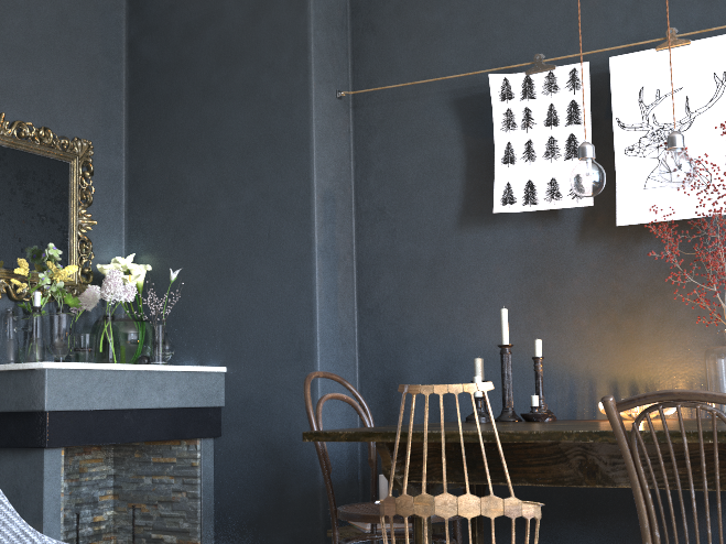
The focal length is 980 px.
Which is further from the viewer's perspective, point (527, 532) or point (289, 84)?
point (289, 84)

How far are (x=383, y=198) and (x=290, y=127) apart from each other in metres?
0.51

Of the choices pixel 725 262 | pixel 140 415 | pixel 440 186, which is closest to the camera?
pixel 725 262

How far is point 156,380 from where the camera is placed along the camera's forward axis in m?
3.88

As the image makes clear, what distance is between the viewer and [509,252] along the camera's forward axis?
3.93 metres

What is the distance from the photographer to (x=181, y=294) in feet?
14.5

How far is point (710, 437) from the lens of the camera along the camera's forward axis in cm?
227

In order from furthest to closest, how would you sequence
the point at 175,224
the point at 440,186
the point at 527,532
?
the point at 175,224 → the point at 440,186 → the point at 527,532

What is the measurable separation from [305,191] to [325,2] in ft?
2.83

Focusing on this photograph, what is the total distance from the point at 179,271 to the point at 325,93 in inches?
39.8

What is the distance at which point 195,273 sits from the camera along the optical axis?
4.38m

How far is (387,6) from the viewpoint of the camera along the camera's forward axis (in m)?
4.35

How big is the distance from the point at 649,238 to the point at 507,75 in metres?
0.85

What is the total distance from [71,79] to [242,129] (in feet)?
2.77

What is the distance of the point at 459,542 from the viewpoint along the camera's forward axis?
3308 mm

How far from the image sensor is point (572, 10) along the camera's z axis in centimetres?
389

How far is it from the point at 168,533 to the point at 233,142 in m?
1.73

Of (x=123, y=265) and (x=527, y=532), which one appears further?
(x=123, y=265)

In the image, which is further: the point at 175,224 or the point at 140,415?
the point at 175,224

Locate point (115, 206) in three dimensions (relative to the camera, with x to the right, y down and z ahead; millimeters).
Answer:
(-1174, -310, 4604)

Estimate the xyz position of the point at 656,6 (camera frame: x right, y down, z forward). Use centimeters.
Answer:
(110, -100, 372)

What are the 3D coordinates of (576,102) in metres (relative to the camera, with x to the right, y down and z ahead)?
(0.81, -0.64, 3.74)

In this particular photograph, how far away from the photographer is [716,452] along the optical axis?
6.76 feet
